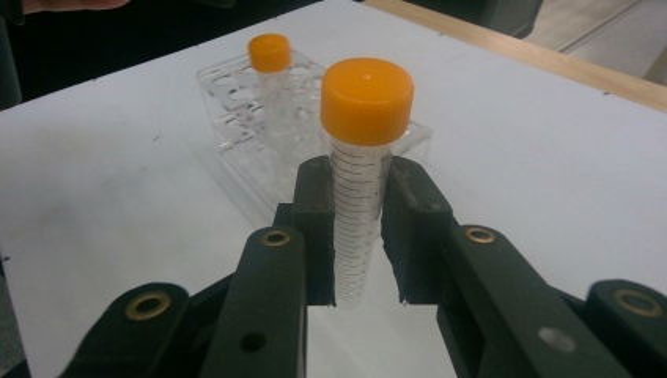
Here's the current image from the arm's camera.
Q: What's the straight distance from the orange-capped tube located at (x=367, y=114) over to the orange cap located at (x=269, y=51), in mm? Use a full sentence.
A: The 3D distance between the orange-capped tube located at (x=367, y=114) and the orange cap located at (x=269, y=51) comes to 113 millimeters.
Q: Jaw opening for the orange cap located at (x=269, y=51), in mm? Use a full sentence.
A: A grasp on the orange cap located at (x=269, y=51) requires a jaw opening of about 20 millimeters.
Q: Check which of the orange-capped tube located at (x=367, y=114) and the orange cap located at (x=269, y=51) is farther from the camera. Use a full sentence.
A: Measured from the camera, the farther of the orange-capped tube located at (x=367, y=114) and the orange cap located at (x=269, y=51) is the orange cap.
